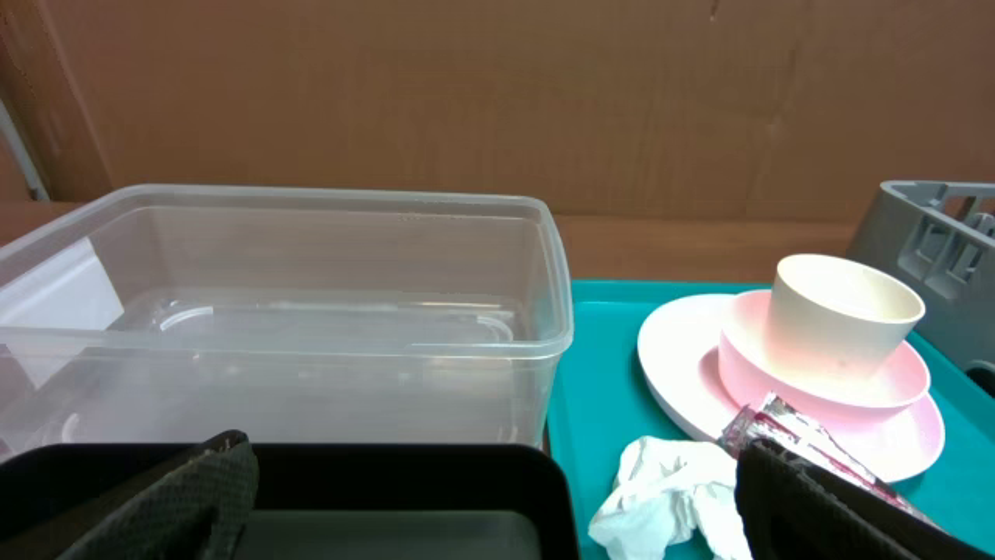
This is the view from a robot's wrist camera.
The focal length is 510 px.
Query: Trimming the image from the top edge downward, which of the white tissue or the cup stays visible longer?
Result: the white tissue
Query: A graduated filter darkens the photo progressively toward its top edge. Which of the white tissue or the cup gets darkened more?
Result: the cup
